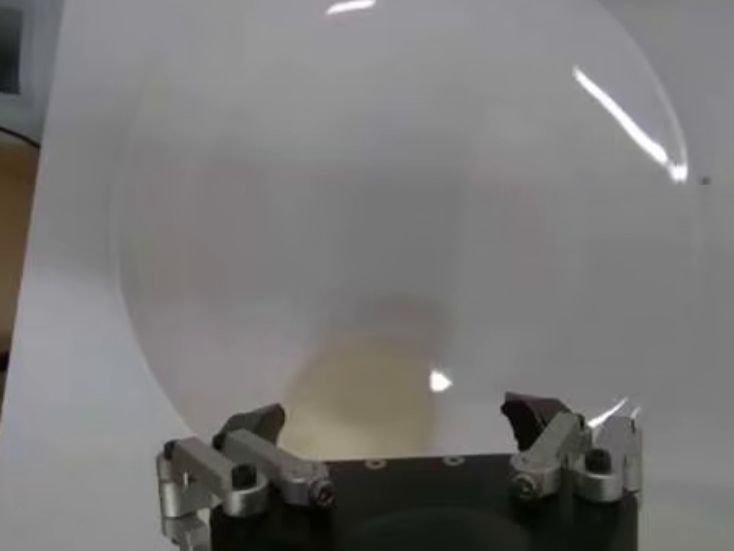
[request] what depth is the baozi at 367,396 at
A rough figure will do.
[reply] I'd say 29 centimetres.
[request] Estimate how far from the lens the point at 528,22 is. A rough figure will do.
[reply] Somewhere near 30 centimetres.
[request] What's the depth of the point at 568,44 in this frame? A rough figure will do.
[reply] About 31 centimetres.
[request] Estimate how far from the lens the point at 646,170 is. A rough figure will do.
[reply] It's 31 centimetres away.
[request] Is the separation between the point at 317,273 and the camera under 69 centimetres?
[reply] Yes
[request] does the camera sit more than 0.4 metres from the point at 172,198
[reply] No
